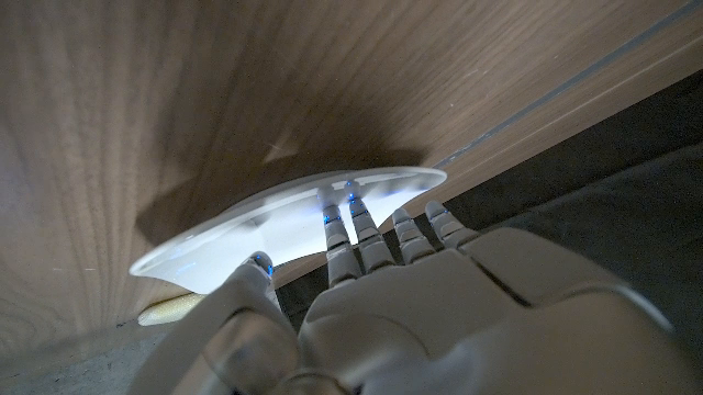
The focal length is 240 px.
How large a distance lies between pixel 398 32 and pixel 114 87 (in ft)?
0.283

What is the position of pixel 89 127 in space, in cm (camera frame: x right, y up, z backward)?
(-8.0, 2.2, -7.6)

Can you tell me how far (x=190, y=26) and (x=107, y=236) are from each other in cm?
14.1

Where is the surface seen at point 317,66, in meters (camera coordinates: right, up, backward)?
(-0.010, 0.044, -0.084)

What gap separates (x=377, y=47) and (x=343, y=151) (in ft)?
0.204

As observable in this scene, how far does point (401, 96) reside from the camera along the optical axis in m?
0.116

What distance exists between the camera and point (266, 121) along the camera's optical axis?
0.100 metres

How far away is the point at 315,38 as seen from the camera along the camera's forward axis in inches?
2.94

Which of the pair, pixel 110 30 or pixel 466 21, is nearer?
pixel 110 30

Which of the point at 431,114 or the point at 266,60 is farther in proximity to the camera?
the point at 431,114

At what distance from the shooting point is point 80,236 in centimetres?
13.2

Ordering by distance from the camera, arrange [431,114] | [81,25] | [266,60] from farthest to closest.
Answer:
1. [431,114]
2. [266,60]
3. [81,25]

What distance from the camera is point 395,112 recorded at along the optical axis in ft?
0.414

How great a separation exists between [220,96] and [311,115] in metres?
0.037

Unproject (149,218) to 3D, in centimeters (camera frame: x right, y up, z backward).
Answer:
(-11.3, -0.8, -14.0)

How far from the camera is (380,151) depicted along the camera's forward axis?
0.159 m

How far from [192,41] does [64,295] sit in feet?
0.867

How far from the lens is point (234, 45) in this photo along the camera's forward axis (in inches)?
2.68

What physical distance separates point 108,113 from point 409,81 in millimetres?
108

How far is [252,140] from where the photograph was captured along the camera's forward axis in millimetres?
109

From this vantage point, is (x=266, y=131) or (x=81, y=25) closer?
(x=81, y=25)

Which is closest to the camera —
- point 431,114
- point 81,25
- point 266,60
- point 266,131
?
point 81,25

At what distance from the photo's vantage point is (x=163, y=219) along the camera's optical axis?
0.146 meters
